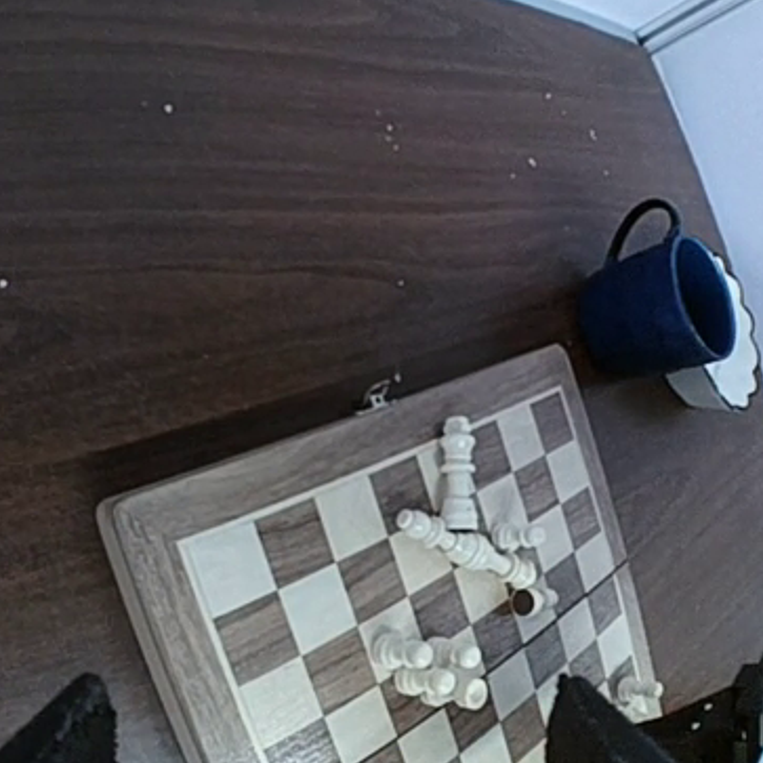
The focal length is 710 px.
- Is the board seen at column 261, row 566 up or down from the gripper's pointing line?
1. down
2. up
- 1
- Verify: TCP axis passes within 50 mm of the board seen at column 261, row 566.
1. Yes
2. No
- 2
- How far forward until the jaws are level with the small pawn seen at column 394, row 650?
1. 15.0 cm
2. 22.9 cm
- 1
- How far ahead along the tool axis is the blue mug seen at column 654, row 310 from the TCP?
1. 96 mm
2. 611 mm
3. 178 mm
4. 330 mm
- 4
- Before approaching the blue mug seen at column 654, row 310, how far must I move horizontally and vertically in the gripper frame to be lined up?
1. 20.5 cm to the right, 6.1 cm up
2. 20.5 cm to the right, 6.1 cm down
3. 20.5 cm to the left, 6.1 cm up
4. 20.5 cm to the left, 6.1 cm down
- 2
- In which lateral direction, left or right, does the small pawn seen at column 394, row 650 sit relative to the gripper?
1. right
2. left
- 1
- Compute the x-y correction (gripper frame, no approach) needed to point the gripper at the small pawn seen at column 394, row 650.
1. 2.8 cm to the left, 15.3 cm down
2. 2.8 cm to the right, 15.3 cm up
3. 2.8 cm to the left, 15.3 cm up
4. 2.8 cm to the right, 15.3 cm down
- 4
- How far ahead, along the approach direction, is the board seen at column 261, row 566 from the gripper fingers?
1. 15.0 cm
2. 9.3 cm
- 1
